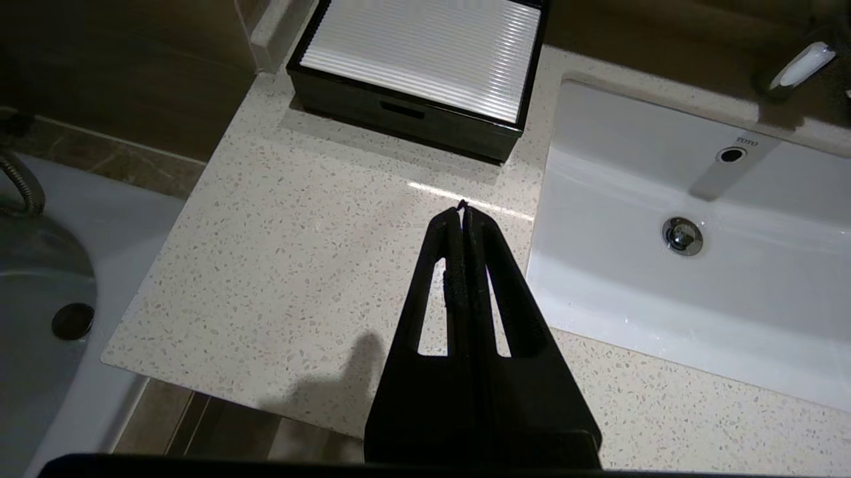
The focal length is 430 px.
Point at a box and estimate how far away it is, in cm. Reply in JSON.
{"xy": [419, 64], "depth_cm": 38.6}
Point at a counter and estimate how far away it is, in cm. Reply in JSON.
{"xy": [319, 253], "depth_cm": 38.2}
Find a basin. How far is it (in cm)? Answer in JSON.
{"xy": [698, 218], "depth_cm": 60.1}
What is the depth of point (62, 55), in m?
0.524
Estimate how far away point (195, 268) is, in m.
0.367
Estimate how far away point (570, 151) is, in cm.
58.4
